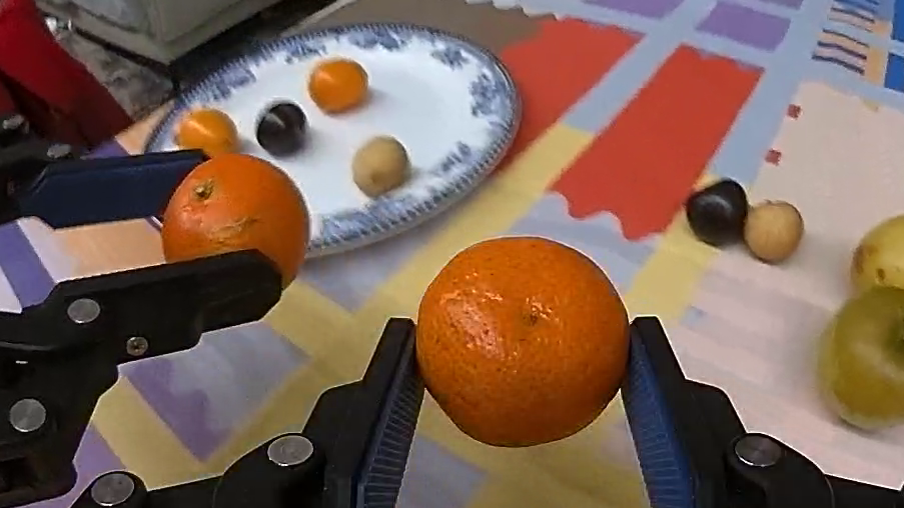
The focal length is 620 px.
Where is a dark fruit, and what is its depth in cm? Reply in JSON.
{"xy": [715, 213], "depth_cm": 25.3}
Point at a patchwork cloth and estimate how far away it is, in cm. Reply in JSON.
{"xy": [849, 118], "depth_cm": 33.3}
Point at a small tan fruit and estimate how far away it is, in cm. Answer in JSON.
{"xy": [771, 222], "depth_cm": 24.1}
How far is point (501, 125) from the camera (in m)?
0.316
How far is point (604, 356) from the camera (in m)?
0.102
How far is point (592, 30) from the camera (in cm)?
42.6
